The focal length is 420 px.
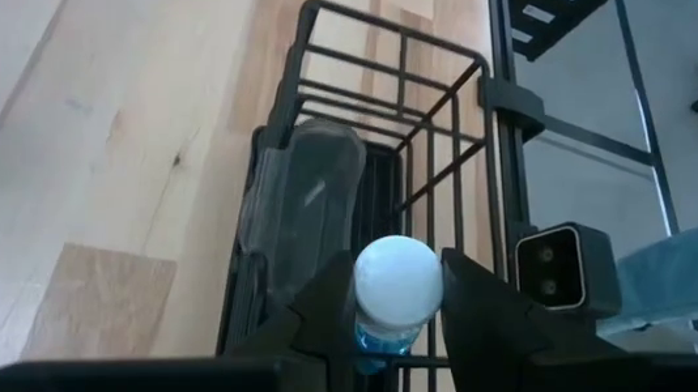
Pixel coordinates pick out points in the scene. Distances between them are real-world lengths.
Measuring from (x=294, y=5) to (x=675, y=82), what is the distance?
2456 millimetres

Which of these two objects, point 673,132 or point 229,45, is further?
point 673,132

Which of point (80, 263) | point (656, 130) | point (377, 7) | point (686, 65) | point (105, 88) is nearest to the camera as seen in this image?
point (80, 263)

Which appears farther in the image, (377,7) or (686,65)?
(686,65)

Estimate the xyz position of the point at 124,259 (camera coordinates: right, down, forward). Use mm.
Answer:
(-99, 28, 189)

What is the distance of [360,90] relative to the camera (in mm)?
268

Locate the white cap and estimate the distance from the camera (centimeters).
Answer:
(396,276), 9.7 centimeters

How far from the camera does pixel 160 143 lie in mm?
212

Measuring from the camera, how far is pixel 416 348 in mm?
219

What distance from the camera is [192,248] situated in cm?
20.0

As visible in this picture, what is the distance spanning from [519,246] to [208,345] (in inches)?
6.95

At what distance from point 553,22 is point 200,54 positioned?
20.10 inches

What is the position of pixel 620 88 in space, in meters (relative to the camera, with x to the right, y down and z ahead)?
(1.221, -0.485, 1.847)

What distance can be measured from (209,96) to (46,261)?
0.360ft

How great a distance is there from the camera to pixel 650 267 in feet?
2.66

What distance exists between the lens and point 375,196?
9.52 inches

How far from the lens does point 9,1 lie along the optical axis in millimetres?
211

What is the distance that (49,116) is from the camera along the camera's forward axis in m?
0.20
